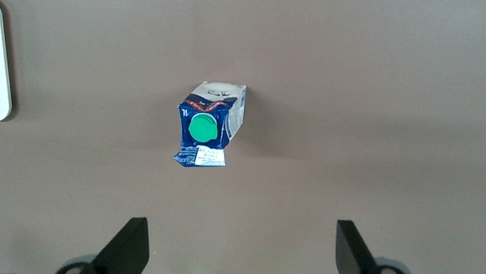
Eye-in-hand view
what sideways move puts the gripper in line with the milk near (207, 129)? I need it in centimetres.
That's 5.5 cm to the left.
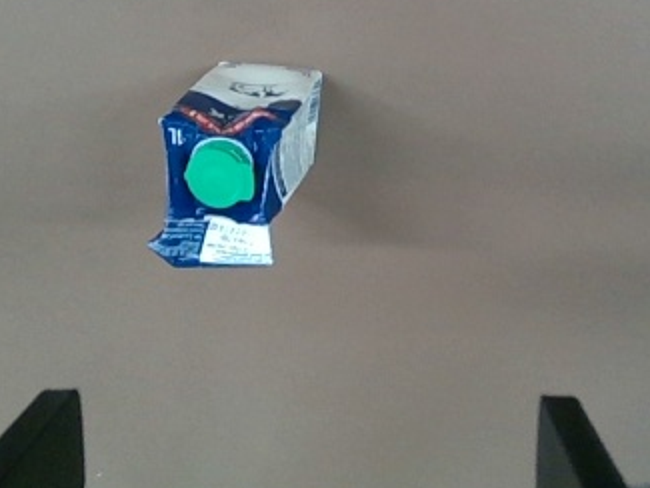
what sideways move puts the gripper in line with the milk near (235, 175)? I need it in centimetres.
That's 5.1 cm to the left.
